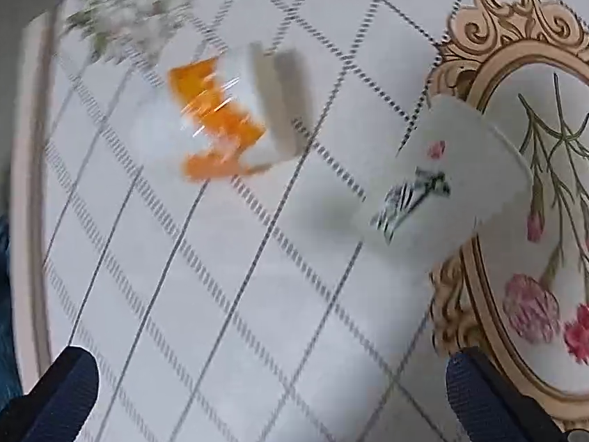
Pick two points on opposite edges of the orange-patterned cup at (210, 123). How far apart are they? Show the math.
True size ≈ 7.7 cm
Endpoints: (193, 62), (225, 177)
Apparent size = sqrt((225 - 193)^2 + (177 - 62)^2) = 119 px
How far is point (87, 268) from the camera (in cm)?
33.5
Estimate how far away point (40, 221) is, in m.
0.36
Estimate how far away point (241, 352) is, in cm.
29.0
